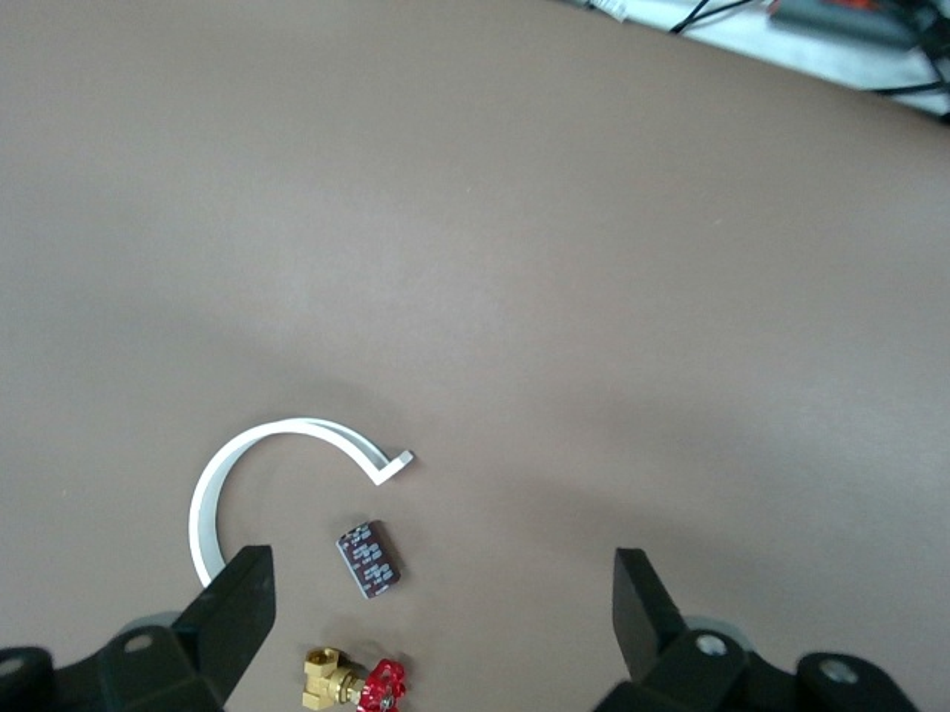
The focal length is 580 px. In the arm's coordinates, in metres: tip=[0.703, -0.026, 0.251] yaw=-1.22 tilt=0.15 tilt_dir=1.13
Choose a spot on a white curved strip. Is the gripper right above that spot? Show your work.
White curved strip: pixel (229, 454)
Spot straight below the gripper: (504, 453)
Gap right in the picture ≈ -0.202 m
Gap up in the picture ≈ 0.000 m
Picture right, in the arm's axes = (cos(yaw), sin(yaw)) = (cos(-1.22), sin(-1.22)) = (0.344, -0.939)
Picture up, in the arm's axes = (-sin(yaw), cos(yaw)) = (0.939, 0.344)
Move = gap right × picture right + gap up × picture up = -0.202 × (0.344, -0.939) + 0.000 × (0.939, 0.344) = (-0.069, 0.190) m
New position = tip + move = (0.703, -0.026) + (-0.069, 0.190) = (0.634, 0.164) m
Length of the move = √((-0.069)² + 0.190²) = 0.202 m
Lined up (within 0.02 m)? 0.202 ≥ 0.02, so no
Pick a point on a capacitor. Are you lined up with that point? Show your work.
Capacitor: pixel (368, 559)
Spot straight below the gripper: (504, 453)
Gap right in the picture ≈ -0.096 m
Gap up in the picture ≈ -0.073 m
Picture right, in the arm's axes = (cos(yaw), sin(yaw)) = (cos(-1.22), sin(-1.22)) = (0.344, -0.939)
Picture up, in the arm's axes = (-sin(yaw), cos(yaw)) = (0.939, 0.344)
Move = gap right × picture right + gap up × picture up = -0.096 × (0.344, -0.939) + (-0.073) × (0.939, 0.344) = (-0.102, 0.065) m
New position = tip + move = (0.703, -0.026) + (-0.102, 0.065) = (0.601, 0.039) m
Length of the move = √((-0.102)² + 0.065²) = 0.121 m
Lined up (within 0.02 m)? 0.121 ≥ 0.02, so no
